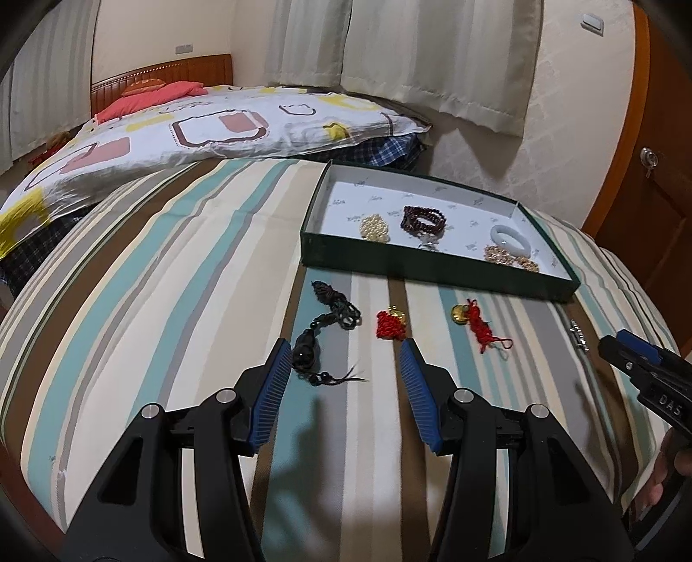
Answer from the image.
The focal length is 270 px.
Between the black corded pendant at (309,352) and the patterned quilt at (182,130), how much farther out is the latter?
33.7cm
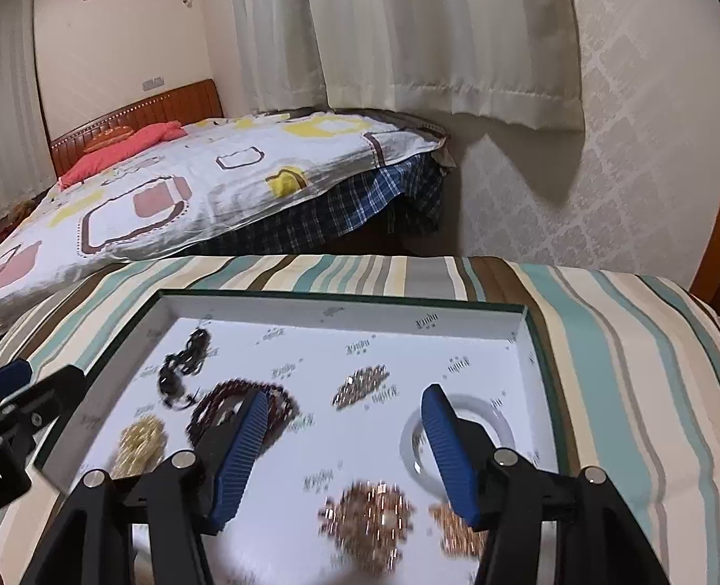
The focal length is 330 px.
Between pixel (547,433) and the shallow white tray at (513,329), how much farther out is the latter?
7.9cm
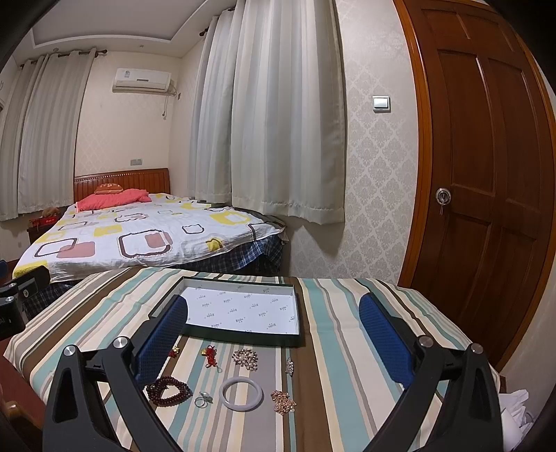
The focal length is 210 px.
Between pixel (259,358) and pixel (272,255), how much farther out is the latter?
95.2cm
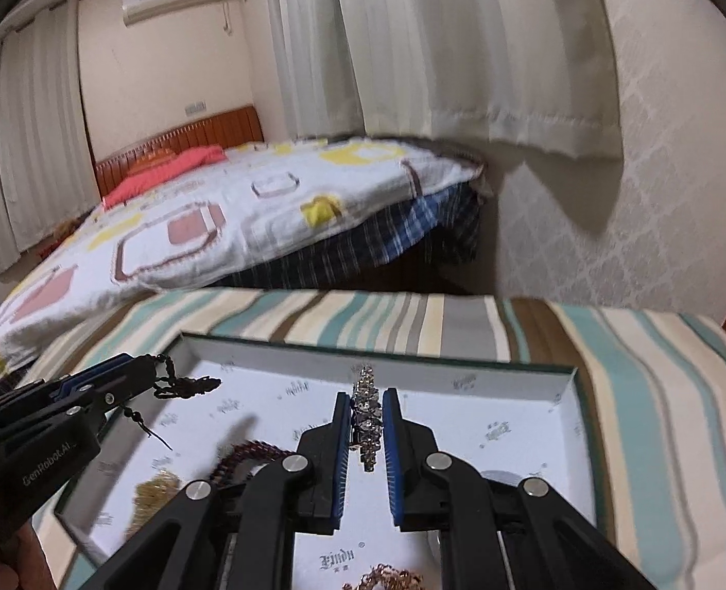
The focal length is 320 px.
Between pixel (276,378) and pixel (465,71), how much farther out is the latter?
34.0cm
